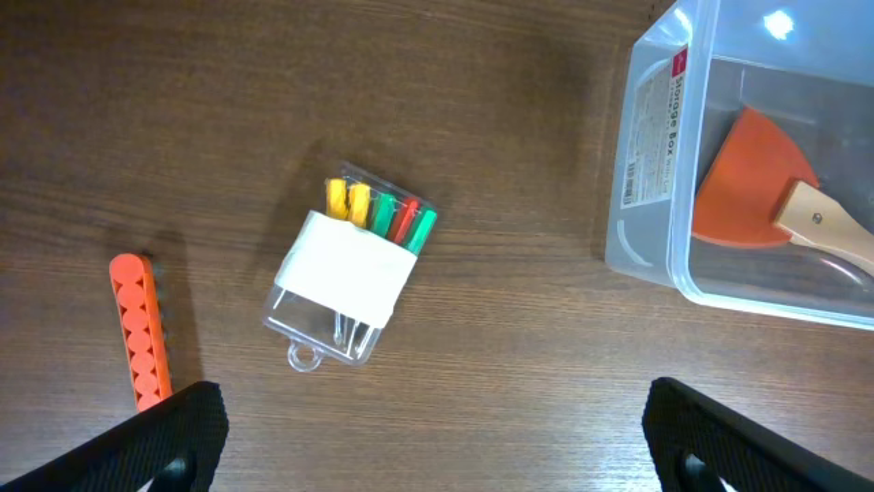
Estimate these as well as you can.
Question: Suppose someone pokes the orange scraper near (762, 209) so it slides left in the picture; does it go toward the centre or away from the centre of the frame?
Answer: toward the centre

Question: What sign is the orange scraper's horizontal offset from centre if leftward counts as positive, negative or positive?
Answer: negative

